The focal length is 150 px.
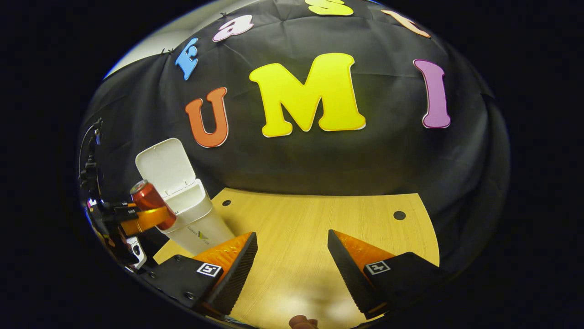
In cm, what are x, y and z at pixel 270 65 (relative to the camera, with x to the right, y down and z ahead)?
(-8.1, -40.6, 37.8)

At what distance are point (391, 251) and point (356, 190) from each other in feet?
1.108

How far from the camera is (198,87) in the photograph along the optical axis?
0.528 m

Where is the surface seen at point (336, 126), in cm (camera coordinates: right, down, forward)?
(13.5, -15.8, 43.4)

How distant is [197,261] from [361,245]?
13.2 cm

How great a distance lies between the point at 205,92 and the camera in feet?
1.734

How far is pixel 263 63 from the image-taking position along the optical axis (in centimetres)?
38.1

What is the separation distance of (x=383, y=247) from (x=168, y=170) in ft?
2.592

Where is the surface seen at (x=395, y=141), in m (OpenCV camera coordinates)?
(0.340, -0.108, 0.399)

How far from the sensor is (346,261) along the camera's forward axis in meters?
0.087

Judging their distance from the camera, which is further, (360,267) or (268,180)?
(268,180)

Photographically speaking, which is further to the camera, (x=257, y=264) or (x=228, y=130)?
(x=228, y=130)

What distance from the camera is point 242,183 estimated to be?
75.2cm

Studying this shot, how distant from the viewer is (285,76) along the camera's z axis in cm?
38.9

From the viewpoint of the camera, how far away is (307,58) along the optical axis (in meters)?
0.333

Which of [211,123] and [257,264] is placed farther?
[211,123]

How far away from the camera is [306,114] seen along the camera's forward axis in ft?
1.449

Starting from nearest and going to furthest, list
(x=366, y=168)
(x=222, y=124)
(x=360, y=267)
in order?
(x=360, y=267)
(x=366, y=168)
(x=222, y=124)

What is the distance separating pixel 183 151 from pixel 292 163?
41.7 cm

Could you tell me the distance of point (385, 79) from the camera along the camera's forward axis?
29.7 cm

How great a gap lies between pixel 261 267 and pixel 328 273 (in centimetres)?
21.6

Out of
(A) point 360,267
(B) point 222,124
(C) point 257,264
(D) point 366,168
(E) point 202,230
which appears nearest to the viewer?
(A) point 360,267

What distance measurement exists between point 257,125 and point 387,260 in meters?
0.566
